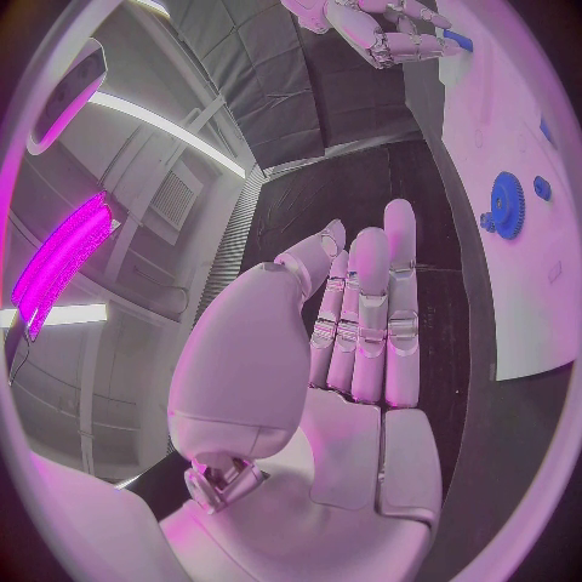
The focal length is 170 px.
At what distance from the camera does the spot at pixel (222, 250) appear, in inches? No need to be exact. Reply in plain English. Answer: The spot at pixel (222, 250) is at a depth of 51in.
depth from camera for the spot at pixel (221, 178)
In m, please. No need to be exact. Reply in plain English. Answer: Measured from the camera, the spot at pixel (221, 178) is 1.87m away.
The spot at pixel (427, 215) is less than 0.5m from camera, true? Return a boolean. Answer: False
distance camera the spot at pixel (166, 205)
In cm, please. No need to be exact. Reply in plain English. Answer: The distance from the camera to the spot at pixel (166, 205) is 132cm.
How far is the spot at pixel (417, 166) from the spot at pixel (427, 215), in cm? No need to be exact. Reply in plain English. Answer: In the real scene, the spot at pixel (417, 166) and the spot at pixel (427, 215) are separated by 31cm, point to point.
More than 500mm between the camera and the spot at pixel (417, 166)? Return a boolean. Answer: True
